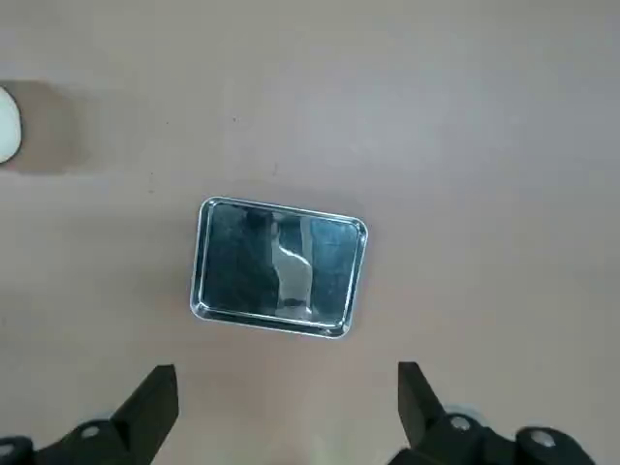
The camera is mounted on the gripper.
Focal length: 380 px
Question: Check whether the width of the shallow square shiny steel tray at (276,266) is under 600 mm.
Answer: yes

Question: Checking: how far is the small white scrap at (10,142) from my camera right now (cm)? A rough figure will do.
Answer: 56

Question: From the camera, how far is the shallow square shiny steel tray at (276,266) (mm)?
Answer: 612

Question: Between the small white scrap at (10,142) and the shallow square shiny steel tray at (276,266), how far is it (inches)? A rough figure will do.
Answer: 17

